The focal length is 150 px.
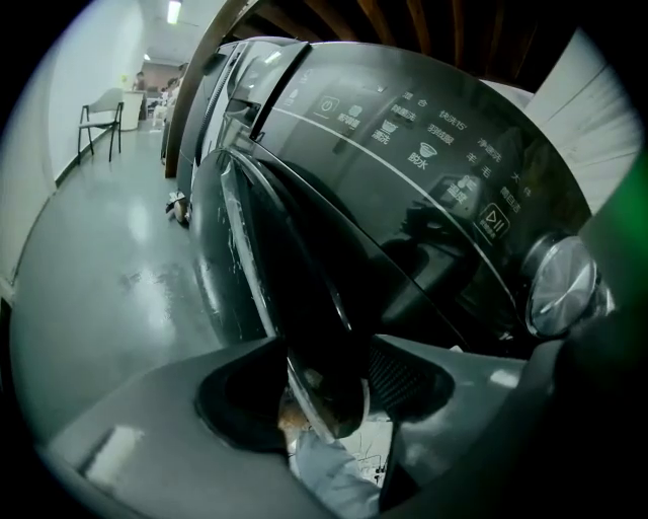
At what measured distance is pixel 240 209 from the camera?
95 millimetres

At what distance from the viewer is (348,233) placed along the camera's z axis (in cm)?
10.5

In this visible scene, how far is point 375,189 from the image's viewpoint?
0.087 meters

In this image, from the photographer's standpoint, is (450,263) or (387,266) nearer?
(450,263)

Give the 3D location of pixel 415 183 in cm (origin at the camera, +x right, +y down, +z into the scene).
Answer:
(5.1, -4.4, 7.4)

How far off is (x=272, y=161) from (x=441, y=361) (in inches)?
7.25

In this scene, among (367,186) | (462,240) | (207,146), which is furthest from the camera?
(207,146)

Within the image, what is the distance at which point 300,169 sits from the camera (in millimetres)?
114

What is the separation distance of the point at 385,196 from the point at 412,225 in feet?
0.079

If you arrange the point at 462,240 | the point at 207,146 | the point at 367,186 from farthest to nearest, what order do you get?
the point at 207,146 > the point at 367,186 > the point at 462,240

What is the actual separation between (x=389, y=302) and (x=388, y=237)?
0.045m

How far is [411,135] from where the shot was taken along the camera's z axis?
0.066 metres

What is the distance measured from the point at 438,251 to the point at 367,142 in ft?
0.263

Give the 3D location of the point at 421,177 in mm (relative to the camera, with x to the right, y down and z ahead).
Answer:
(54, -47, 71)

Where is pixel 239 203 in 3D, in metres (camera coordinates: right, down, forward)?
(-0.060, -0.041, 0.095)

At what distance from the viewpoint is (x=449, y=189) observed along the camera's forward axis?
0.065 m

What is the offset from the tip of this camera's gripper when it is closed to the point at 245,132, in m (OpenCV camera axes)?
(-0.109, -0.216, 0.036)

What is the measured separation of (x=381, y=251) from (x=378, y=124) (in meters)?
0.082

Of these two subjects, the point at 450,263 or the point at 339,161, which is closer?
the point at 450,263

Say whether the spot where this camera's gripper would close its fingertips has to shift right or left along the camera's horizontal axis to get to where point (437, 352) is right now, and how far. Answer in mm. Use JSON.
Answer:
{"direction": "right", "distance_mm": 37}

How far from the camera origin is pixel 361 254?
0.340 ft

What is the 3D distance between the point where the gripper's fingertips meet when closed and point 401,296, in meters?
0.054

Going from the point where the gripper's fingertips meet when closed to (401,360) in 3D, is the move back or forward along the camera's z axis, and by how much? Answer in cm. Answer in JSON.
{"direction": "back", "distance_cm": 5.6}

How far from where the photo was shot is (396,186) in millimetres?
80

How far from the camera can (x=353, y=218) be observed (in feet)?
0.329

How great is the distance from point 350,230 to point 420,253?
4.8 cm

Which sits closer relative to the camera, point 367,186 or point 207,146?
point 367,186
